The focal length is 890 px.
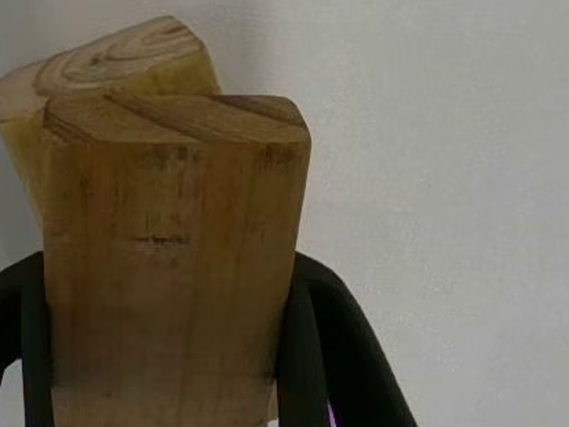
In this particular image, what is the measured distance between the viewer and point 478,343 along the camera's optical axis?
10.36 inches

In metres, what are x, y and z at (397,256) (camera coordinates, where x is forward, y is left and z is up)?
(0.249, -0.028, -0.012)

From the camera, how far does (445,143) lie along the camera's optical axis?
0.800 ft

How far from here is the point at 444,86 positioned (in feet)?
0.79

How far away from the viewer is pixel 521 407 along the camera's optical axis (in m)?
0.27

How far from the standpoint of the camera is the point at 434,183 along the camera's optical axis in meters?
0.25

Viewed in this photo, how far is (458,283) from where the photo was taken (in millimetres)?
256

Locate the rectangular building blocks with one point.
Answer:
(167,317)

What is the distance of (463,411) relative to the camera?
268mm

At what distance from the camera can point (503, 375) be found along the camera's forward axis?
0.880 feet
